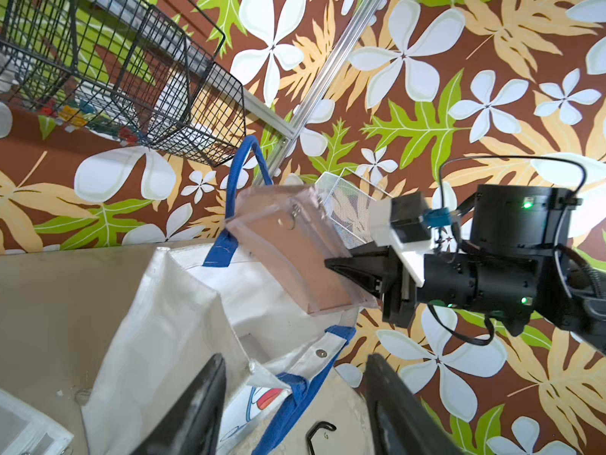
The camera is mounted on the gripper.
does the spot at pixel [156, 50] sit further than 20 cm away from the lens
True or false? true
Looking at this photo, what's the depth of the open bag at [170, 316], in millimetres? 246 mm
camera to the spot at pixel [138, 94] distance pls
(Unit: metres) 0.393 m
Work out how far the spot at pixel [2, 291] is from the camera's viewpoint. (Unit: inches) 13.2 in
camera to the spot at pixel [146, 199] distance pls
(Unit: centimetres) 53.1 cm
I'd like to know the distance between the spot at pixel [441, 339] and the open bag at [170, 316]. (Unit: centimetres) 61.9 cm
